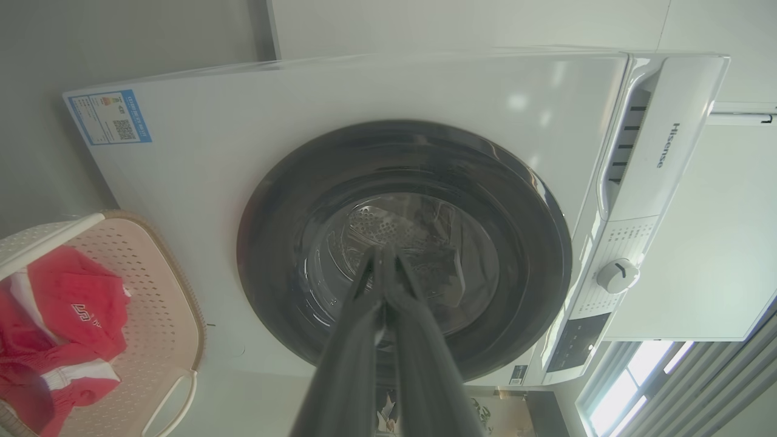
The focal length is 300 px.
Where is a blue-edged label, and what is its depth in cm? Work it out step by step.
Pixel: (106, 111)
Endpoints: (106, 92), (112, 143)
Apparent size = sqrt((112 - 106)**2 + (143 - 92)**2) = 51 px
Real size ~ 6.8 cm
Distance = focal length * real size / apparent size = 300 * 6.8 / 51 = 40.0 cm
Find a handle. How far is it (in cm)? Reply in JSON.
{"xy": [184, 372], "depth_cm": 46.2}
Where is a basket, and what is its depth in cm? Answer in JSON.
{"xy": [111, 235], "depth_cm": 38.6}
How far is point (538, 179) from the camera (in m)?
0.344
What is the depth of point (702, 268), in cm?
50.8
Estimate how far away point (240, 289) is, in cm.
52.2
